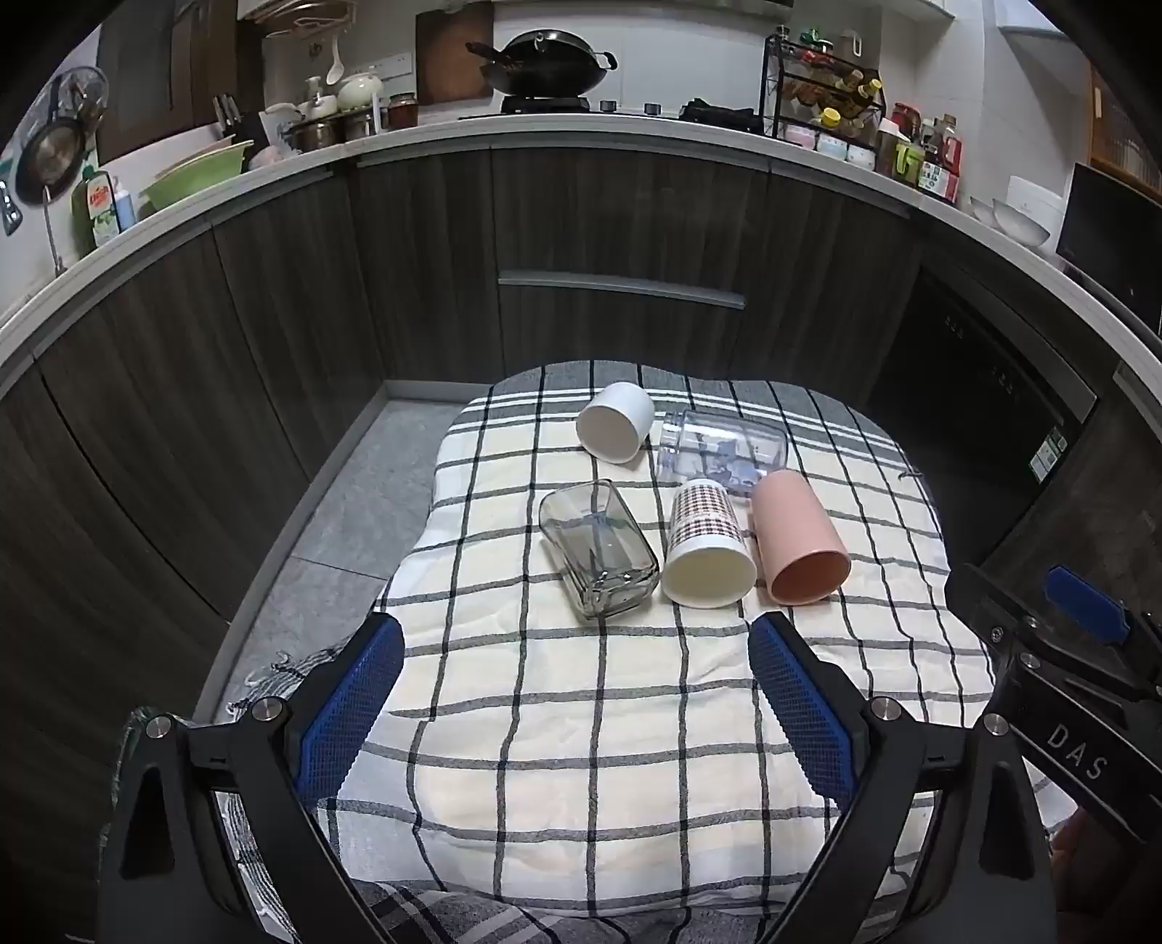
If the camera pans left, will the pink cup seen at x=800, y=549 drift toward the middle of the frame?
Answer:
no
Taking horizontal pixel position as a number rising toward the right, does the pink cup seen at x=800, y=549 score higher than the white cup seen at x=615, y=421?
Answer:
yes
